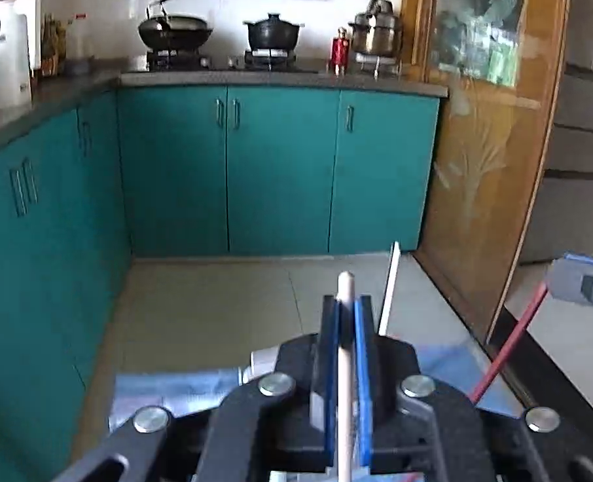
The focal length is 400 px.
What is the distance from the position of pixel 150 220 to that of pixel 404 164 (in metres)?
1.08

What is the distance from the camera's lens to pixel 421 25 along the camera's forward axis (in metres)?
1.66

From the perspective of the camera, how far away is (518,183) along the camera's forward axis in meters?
1.10

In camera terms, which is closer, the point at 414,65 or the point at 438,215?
the point at 438,215

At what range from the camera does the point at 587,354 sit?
1213mm

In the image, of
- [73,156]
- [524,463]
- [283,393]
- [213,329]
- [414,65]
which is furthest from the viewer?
[414,65]

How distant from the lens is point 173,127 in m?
1.41

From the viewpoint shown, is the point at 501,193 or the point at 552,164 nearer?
the point at 501,193

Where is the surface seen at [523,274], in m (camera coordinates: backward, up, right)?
(-1.709, -0.182, 1.076)

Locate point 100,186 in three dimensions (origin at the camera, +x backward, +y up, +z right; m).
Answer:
(-1.232, 0.168, -0.663)

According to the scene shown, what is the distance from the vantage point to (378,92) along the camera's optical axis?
4.740 ft

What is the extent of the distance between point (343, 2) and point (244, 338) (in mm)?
1587

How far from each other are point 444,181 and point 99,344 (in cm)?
143.4

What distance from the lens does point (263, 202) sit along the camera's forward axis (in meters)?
1.61

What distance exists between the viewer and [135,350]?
1215 mm

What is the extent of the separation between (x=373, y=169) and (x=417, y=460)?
159.9 cm

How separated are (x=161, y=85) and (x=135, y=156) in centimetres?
28.7

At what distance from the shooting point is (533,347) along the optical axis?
126.6 centimetres

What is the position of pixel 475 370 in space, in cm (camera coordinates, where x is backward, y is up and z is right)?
(-55.6, -20.7, 26.9)

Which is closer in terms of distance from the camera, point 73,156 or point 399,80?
point 73,156

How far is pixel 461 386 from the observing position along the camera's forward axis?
1.726ft

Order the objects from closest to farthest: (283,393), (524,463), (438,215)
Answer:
(524,463), (283,393), (438,215)

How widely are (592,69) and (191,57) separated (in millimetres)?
1756
